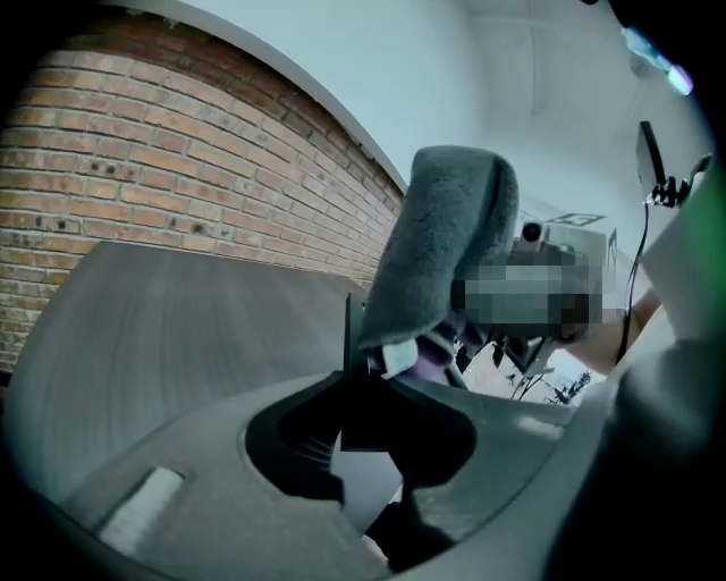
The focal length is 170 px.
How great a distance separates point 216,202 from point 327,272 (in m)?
0.677

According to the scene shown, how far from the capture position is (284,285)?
2.036ft

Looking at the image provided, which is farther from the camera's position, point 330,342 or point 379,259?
point 379,259

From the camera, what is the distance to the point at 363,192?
34.83 inches

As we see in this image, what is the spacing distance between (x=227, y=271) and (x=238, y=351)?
1.152 ft

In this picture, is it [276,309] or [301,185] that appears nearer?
[276,309]

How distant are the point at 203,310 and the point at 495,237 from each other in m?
0.511

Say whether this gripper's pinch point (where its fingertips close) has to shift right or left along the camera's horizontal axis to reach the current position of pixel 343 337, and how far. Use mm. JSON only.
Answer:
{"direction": "left", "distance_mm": 64}

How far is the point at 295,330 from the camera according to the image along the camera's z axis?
434 mm

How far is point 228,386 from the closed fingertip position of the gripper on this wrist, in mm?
269

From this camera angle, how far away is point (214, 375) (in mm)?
217

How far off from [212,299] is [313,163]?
639 mm

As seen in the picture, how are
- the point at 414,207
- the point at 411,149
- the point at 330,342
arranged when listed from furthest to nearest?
the point at 411,149 → the point at 330,342 → the point at 414,207

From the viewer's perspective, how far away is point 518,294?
0.299ft

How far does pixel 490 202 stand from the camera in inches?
3.75

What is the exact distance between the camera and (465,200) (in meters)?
0.095

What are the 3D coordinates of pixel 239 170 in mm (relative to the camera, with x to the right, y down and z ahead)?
(-419, -413, 445)

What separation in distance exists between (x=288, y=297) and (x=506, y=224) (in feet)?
1.927

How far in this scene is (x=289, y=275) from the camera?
0.731 m

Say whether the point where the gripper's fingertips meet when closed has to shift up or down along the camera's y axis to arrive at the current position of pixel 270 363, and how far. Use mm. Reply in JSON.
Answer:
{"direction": "down", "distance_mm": 94}

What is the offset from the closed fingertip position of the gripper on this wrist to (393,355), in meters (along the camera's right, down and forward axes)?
(0.011, -0.014, -0.011)

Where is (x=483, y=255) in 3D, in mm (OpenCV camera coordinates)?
(80, -23, 98)

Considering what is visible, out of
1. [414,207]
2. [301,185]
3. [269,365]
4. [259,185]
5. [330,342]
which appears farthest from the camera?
[301,185]

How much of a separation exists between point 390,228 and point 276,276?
91.1cm

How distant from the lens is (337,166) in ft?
2.275

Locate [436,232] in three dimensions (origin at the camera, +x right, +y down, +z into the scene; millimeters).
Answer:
(46, -36, 98)

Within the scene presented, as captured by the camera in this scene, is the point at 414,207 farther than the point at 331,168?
No
